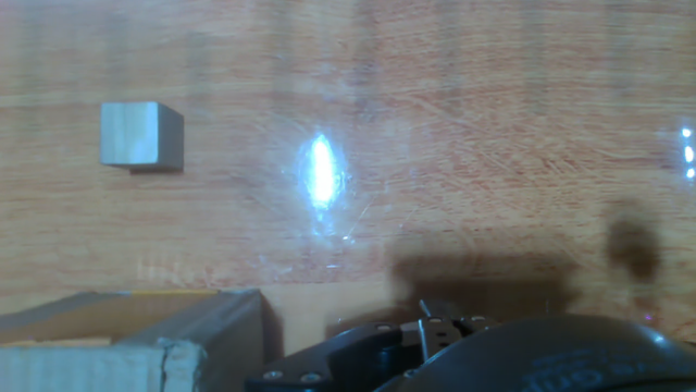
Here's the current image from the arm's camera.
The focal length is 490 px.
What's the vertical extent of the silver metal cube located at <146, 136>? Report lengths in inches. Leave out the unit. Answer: 1.2
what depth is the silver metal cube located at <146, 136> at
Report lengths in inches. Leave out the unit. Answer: 9.3
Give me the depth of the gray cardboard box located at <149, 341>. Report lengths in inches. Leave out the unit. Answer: 6.1
